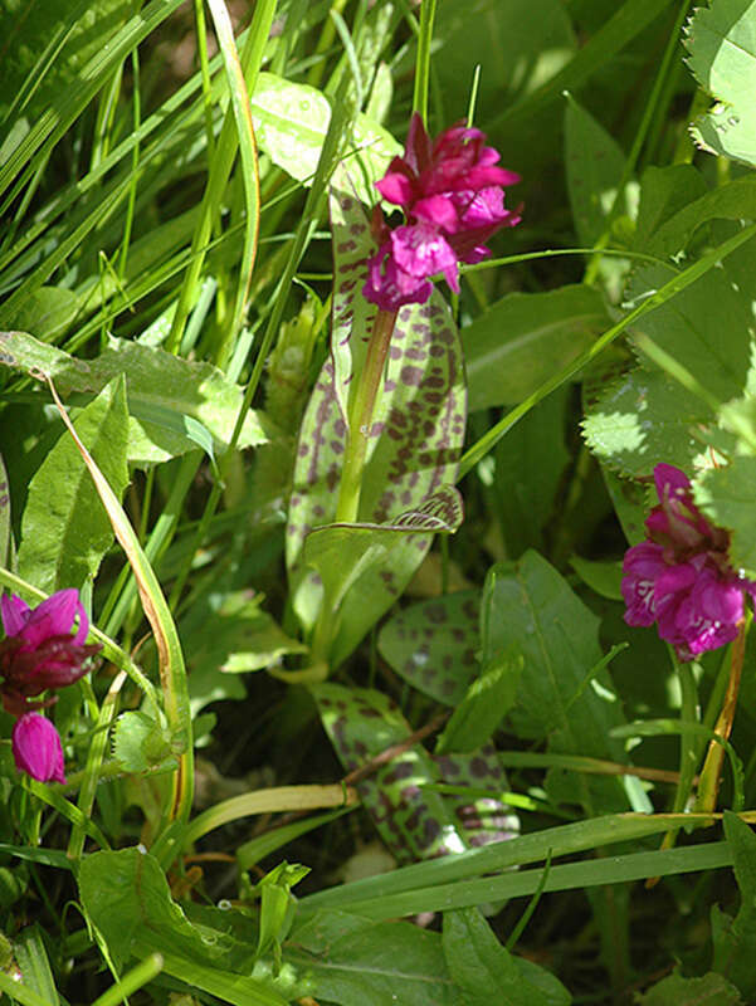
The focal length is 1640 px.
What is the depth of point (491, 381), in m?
0.377
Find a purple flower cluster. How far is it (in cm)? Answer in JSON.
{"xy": [435, 213], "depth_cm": 28.3}
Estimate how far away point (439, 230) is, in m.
0.286
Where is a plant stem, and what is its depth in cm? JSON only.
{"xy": [364, 420], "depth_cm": 32.4}
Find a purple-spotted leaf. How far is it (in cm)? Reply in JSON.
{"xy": [393, 433], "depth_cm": 35.4}
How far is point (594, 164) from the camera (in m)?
0.400
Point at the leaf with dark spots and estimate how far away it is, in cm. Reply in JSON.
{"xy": [394, 780], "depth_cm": 35.2}
